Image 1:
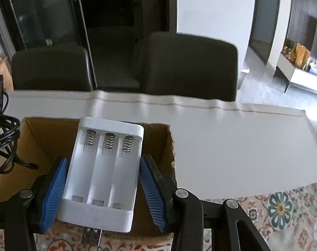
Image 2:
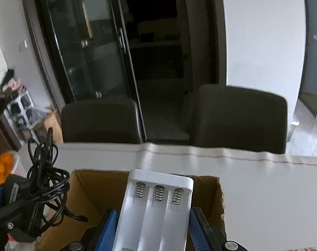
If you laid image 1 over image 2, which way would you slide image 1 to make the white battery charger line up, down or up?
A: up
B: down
B
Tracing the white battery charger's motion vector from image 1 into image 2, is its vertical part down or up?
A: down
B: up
A
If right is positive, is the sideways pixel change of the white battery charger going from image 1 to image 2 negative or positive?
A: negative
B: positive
B
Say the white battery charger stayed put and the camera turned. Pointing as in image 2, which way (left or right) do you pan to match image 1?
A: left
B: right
B
